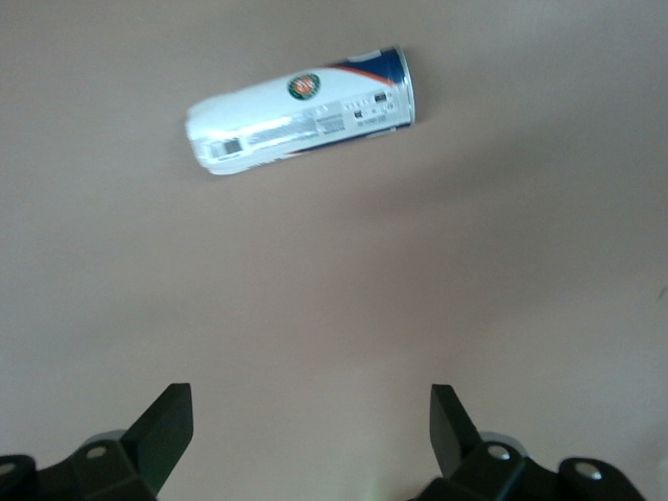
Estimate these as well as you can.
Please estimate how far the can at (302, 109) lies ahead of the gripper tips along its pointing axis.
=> Estimated 21.0 centimetres.
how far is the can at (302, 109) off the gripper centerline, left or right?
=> About 2.1 centimetres to the left.
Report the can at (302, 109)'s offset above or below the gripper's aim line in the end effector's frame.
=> Move the gripper 17.4 centimetres up.
